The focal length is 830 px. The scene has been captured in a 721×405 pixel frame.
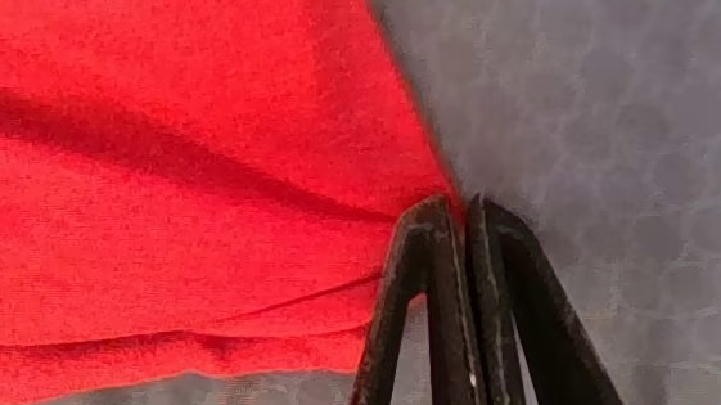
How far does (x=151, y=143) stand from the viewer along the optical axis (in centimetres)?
13.1

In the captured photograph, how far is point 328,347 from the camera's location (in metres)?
0.145

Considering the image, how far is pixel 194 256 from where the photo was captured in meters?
0.135

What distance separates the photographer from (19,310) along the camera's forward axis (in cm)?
14.7

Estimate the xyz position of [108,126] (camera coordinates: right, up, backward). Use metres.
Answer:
(-0.039, 0.012, -0.132)

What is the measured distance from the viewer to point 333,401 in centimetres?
15.0

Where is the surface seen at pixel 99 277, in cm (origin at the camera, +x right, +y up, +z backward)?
(-4.4, -1.3, -14.1)

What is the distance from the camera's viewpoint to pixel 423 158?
130 mm

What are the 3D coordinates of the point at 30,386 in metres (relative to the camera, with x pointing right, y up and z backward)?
(-0.061, -0.034, -0.155)

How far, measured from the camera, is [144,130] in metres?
0.132

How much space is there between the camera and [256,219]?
0.133 metres

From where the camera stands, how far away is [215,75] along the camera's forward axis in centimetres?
12.3

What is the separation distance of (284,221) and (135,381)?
4.7 centimetres
